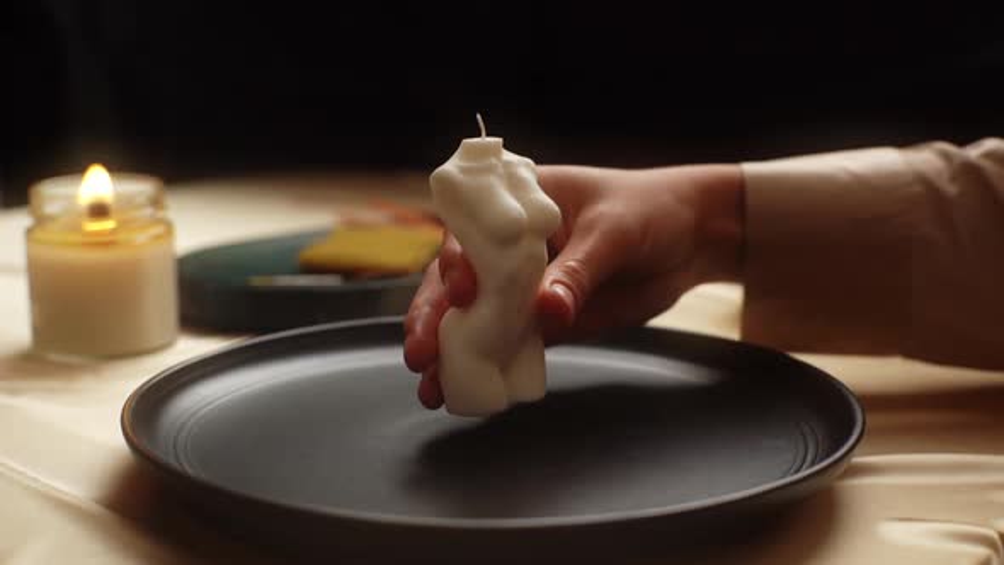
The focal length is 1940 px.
### Compared with the surface at 957,463, is the lit candle in glass jar @ 101,266 closer to the camera? True or false?
false

### Tell me if the yellow object on table @ 373,251 is beyond 70 cm from the camera. True or false?
true

### Is the white torso-shaped candle @ 502,276 or the black ceramic plate @ 278,288 the nearer one? Answer in a sentence.
The white torso-shaped candle is nearer the lens.

### camera to the surface at 695,308 distance pls
In centimetres, please. Answer in a sentence.
It's 89.8 cm away.

### Would the surface at 412,244 be more than 200 cm from the camera in this shot? True or false?
false

### Distance between the surface at 412,244 and the lit candle in glass jar @ 101,266 please
In centimetres, please. Answer in a sentence.
They're about 14.7 cm apart.

### How much distance separates the camera from the surface at 952,196? In centimetres, please. Tell me briefly.
Roughly 80.8 cm.

